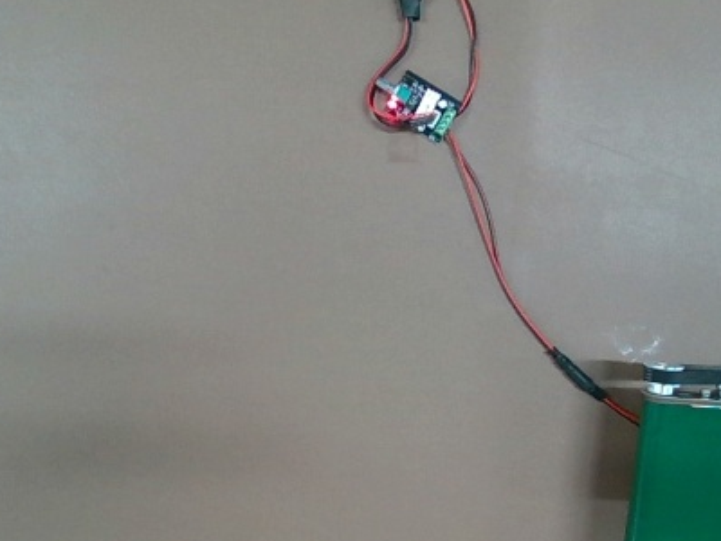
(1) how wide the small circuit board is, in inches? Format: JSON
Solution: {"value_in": 1.3}
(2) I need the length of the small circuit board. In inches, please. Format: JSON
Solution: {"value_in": 1.9}
